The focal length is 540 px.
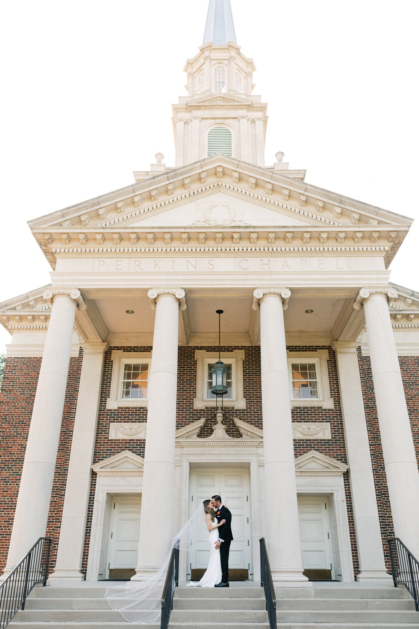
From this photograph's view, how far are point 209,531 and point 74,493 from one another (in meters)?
5.34

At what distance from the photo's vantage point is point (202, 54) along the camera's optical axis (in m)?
25.0

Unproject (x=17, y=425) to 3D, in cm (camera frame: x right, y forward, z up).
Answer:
(-579, 1625, -335)

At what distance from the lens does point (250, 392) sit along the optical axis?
1606 cm

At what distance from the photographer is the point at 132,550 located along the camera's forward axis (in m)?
14.8

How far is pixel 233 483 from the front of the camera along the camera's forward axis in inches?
600

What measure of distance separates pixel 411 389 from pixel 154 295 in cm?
859

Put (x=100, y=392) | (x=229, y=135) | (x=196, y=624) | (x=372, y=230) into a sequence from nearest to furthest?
(x=196, y=624), (x=372, y=230), (x=100, y=392), (x=229, y=135)

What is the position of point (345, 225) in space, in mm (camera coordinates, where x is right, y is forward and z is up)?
(3417, 13440, 2222)

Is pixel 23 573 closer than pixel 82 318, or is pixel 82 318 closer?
pixel 23 573

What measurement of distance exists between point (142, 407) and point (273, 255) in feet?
19.6

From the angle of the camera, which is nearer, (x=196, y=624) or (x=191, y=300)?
(x=196, y=624)

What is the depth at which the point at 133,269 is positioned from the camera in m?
13.7

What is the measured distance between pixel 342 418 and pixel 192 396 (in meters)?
4.43

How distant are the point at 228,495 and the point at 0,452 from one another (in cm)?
680

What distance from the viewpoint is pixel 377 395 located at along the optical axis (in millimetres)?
12345

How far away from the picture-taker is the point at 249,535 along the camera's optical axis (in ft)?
47.3

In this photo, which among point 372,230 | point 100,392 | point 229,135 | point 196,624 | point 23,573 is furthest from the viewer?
point 229,135

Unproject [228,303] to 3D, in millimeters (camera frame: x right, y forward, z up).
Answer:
(531, 14786, 317)

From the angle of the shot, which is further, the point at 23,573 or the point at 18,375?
the point at 18,375

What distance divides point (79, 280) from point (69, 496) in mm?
5993

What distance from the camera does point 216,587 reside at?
33.6 ft

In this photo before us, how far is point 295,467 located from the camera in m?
15.2
